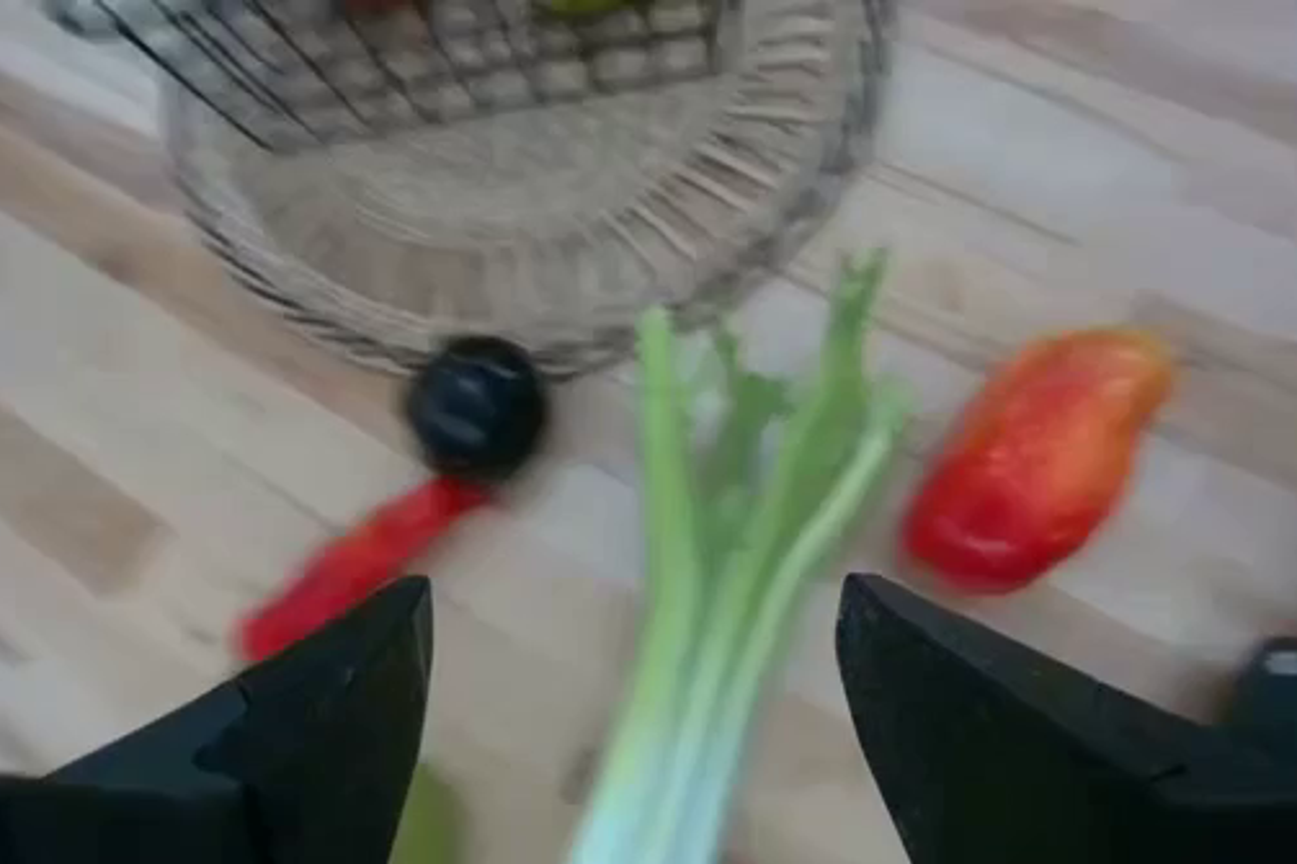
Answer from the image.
If you measured the red pepper near (1019, 493) with a tape, what would you get along its longest side?
[A] 230 millimeters
[B] 110 millimeters
Answer: B
